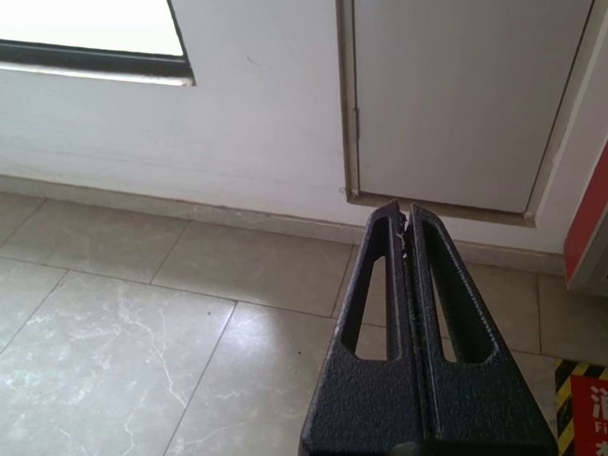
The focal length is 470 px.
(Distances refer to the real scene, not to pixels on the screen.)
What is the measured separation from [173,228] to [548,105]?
1216 mm

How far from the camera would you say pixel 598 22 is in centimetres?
91.4

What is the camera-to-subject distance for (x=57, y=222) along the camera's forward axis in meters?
1.730

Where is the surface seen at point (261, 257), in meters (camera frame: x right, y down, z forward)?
(-0.131, 0.097, 1.542)

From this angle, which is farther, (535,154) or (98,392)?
(98,392)

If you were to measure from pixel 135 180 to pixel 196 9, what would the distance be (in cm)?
68.3

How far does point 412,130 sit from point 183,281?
0.829 meters

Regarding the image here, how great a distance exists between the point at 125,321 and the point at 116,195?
48.8cm

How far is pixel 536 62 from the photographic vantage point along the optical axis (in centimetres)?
101.2

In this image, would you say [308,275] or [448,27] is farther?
[308,275]

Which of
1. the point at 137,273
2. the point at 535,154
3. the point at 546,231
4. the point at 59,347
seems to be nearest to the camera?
the point at 535,154

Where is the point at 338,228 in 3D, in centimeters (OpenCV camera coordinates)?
(11.5, 0.1, 151.3)

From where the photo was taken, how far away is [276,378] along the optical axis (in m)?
1.255

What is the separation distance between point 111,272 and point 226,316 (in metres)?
0.427

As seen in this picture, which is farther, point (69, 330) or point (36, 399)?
point (69, 330)

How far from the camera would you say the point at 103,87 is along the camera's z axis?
4.598 feet

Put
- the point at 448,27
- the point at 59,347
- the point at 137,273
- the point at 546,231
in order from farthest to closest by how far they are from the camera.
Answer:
1. the point at 137,273
2. the point at 59,347
3. the point at 546,231
4. the point at 448,27

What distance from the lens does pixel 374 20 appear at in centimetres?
106.5

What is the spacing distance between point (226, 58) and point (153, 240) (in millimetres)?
693

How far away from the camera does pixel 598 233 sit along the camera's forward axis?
1.018m

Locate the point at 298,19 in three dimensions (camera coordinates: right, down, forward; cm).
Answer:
(-0.9, -47.4, 109.0)

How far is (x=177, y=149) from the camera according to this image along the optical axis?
1490mm

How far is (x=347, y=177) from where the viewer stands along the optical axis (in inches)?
53.97
